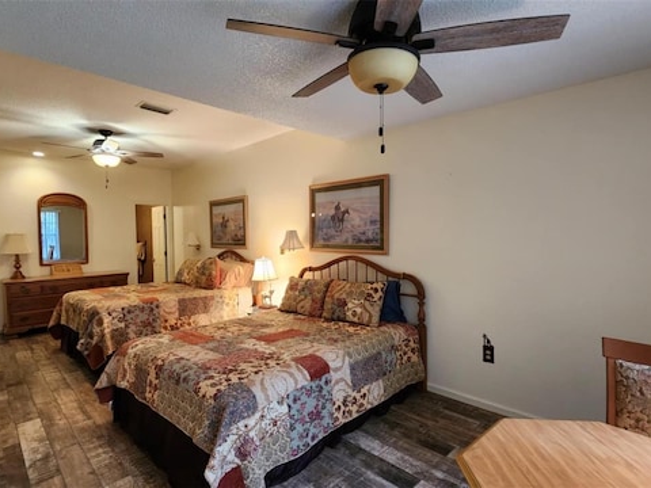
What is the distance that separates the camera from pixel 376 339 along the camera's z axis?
9.02ft

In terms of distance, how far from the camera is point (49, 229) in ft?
16.9

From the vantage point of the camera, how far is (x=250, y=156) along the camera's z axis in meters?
4.78

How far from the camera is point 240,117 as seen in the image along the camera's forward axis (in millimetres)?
3614

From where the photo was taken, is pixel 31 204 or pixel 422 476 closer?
pixel 422 476

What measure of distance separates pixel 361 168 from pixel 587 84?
1787 mm

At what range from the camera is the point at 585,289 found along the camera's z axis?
253 cm

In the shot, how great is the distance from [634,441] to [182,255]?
6.14 metres

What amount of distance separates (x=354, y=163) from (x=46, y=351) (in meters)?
4.19

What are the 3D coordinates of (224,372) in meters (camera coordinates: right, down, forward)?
(-0.57, 0.71, 1.96)

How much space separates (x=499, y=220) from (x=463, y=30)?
1723 millimetres

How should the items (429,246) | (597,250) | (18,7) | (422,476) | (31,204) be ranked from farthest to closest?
(31,204)
(429,246)
(597,250)
(422,476)
(18,7)

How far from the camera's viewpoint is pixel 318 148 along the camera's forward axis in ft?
12.9

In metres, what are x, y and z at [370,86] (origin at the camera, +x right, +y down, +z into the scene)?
(0.19, -0.67, 1.54)

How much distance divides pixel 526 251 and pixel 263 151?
10.4 ft

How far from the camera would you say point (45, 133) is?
3.84 meters

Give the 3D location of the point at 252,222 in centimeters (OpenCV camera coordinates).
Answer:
(-99, -28, 477)

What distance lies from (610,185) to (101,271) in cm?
640

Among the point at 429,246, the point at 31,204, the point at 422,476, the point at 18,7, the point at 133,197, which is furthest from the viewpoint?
the point at 133,197

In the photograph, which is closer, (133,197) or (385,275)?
(385,275)

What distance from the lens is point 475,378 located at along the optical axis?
9.87 ft

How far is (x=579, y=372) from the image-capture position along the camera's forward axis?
8.37 ft

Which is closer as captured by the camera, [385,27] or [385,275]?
[385,27]
